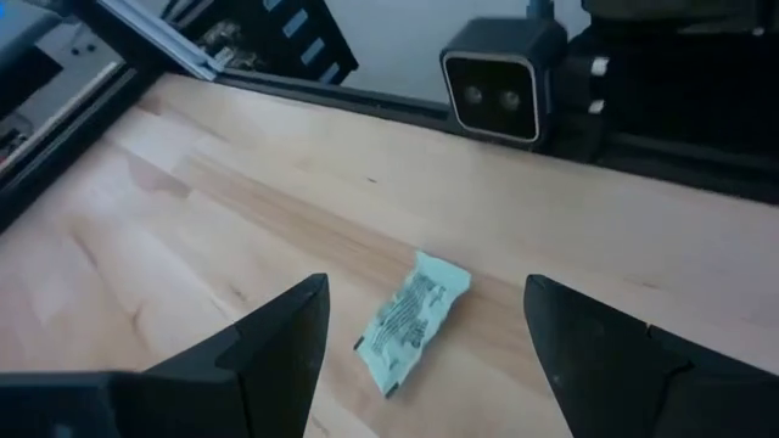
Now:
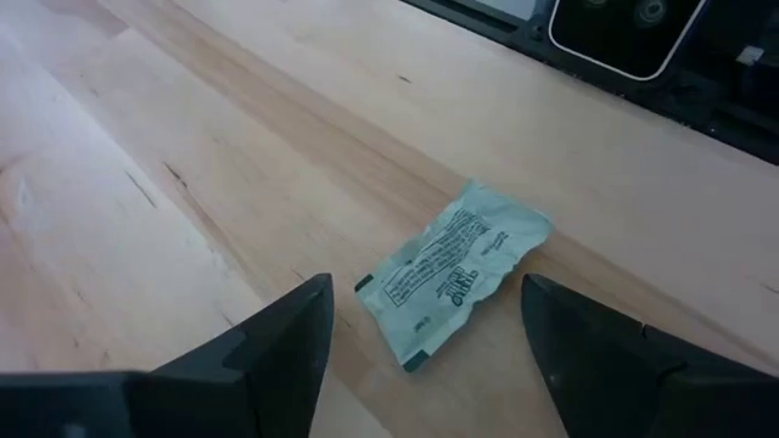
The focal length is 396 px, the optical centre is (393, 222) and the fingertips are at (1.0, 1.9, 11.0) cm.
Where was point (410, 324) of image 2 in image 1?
[387, 366]
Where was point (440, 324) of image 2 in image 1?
[404, 362]
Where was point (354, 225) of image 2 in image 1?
[350, 302]
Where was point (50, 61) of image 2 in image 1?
[150, 226]
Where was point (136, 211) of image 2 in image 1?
[216, 323]
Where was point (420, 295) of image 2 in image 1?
[391, 345]
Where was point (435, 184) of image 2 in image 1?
[401, 259]
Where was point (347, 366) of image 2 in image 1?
[354, 402]
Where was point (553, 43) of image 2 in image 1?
[465, 128]
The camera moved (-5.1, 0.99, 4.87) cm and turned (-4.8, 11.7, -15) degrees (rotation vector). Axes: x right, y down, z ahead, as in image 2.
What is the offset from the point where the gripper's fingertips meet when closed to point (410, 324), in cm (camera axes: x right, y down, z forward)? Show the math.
Same point in image 1: (387, 366)
Lens distortion: small
With the camera's turn undone = (387, 366) rotated by (4.8, -11.7, 15) degrees = (273, 317)
Shift in x = 273 - 410 = -137 px
Pixels from centre = 273 - 393 = -120 px
Depth = (focal length · move right - pixels from centre · move ahead) / shift = (396 · (-5.1) - (-120) · 4.87) / (-137) = (-2019.6 - (-584.4)) / (-137) = -1435.2 / (-137) = 10.5 cm
Right of the camera = (x - centre x) · depth / focal length = (410 - 393) · 10.5 / 396 = 0.5 cm
Down from the camera = (y - centre y) · depth / focal length = (324 - 222) · 10.5 / 396 = 2.7 cm
Offset = (right, down, depth) - fingertips = (0.5, 2.7, 10.5) - (1.0, 1.9, 11.0) = (-0.5, 0.8, -0.5) cm
Between the fingers? yes
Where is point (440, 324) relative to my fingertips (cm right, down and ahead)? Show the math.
Same point in image 1: (404, 362)
Lens distortion: small
With the camera's turn undone = (404, 362) rotated by (4.8, -11.7, 15) degrees = (291, 316)
Shift in x = 291 - 440 = -149 px
Pixels from centre = 291 - 393 = -102 px
Depth = (focal length · move right - pixels from centre · move ahead) / shift = (396 · (-5.1) - (-102) · 4.87) / (-149) = (-2019.6 - (-496.74)) / (-149) = -1522.86 / (-149) = 10.2 cm
Right of the camera = (x - centre x) · depth / focal length = (440 - 393) · 10.2 / 396 = 1.2 cm
Down from the camera = (y - centre y) · depth / focal length = (324 - 222) · 10.2 / 396 = 2.6 cm
Offset = (right, down, depth) - fingertips = (1.2, 2.6, 10.2) - (1.0, 1.9, 11.0) = (0.2, 0.7, -0.8) cm
Between the fingers? yes
